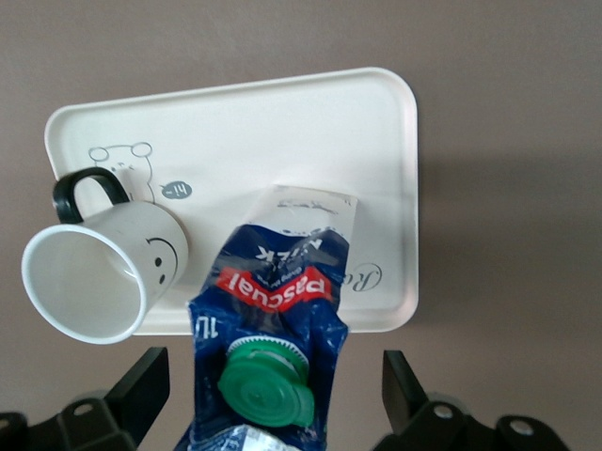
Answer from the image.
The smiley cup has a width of 0.087 meters.
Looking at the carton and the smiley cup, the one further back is the smiley cup.
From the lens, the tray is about 0.286 meters away.
